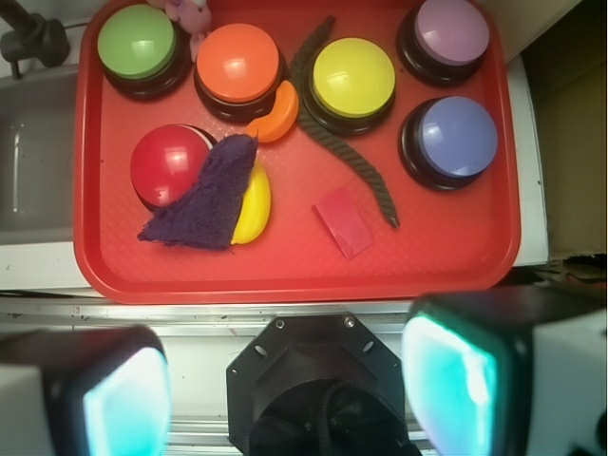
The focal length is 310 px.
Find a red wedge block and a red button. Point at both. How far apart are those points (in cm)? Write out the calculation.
Red wedge block: at (344, 219), depth ≈ 27.9 cm
Red button: at (169, 164), depth ≈ 25.3 cm
Difference across the image ≈ 15.3 cm
Depth difference = 27.9 − 25.3 = 2.6 cm
Distance = √(difference across the image² + depth difference²) = √(15.3² + 2.6²) = 15.5 cm
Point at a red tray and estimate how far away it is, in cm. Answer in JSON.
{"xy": [285, 280], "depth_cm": 28.9}
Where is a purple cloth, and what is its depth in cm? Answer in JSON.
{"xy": [203, 202], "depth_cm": 24.9}
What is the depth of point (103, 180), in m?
0.29
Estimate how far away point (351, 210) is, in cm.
27.8
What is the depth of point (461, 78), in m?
0.29
